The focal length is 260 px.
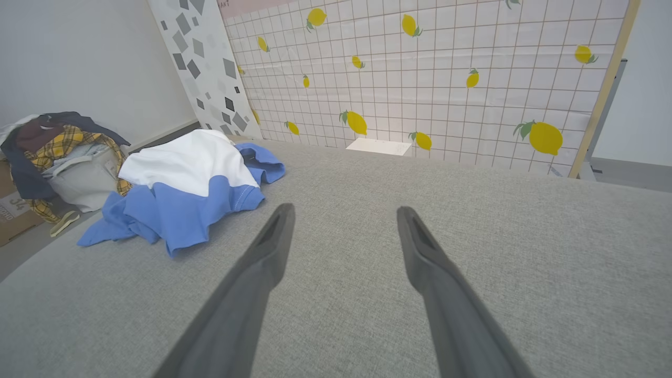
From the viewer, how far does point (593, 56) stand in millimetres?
523

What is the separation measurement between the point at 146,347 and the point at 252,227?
0.448 feet

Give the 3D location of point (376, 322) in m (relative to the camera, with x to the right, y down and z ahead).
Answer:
(0.028, 0.094, 0.181)

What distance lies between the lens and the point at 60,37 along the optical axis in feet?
4.053

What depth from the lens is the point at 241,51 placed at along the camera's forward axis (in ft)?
3.467

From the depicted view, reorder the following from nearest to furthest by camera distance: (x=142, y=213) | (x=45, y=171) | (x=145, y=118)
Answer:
(x=142, y=213), (x=45, y=171), (x=145, y=118)

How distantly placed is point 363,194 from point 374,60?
62.9 centimetres

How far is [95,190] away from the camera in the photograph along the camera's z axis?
3.834 ft

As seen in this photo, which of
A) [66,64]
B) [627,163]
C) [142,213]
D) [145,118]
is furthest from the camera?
[145,118]

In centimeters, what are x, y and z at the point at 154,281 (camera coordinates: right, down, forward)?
(-18.1, 9.3, 25.1)

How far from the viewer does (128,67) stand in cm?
150.1

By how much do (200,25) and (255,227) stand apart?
120.5cm

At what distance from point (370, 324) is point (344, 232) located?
0.096 m

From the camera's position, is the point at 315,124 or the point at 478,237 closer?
the point at 478,237

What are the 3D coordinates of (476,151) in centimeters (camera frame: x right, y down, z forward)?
(41.9, -11.0, 77.1)

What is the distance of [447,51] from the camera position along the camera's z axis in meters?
0.674

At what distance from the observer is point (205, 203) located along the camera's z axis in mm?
287

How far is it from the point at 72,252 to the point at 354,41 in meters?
0.814

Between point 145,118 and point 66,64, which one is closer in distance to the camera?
point 66,64

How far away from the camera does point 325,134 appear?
1061mm

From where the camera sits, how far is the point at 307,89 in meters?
0.984

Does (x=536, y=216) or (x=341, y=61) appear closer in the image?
(x=536, y=216)

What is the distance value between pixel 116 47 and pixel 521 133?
201.7cm
